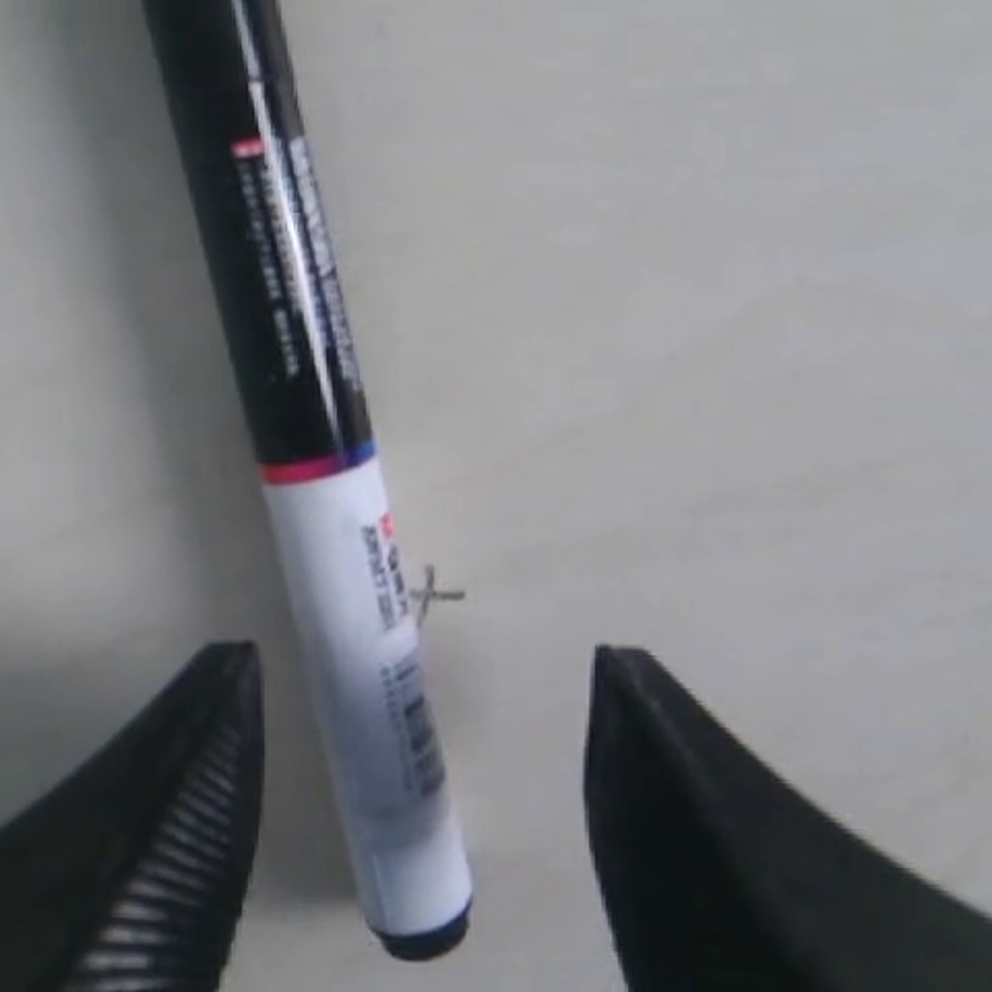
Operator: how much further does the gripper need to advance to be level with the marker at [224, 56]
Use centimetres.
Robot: Estimated 1.5 centimetres.
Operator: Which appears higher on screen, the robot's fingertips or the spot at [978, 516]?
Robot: In the picture, the spot at [978, 516] appears higher than the robot's fingertips.
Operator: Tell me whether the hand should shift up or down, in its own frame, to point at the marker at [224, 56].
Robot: The gripper should go up.
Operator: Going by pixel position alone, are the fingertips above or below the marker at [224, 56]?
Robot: In the 2D image, the fingertips are below the marker at [224, 56].
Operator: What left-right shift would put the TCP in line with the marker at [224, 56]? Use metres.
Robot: For the marker at [224, 56]: 0.023 metres left.
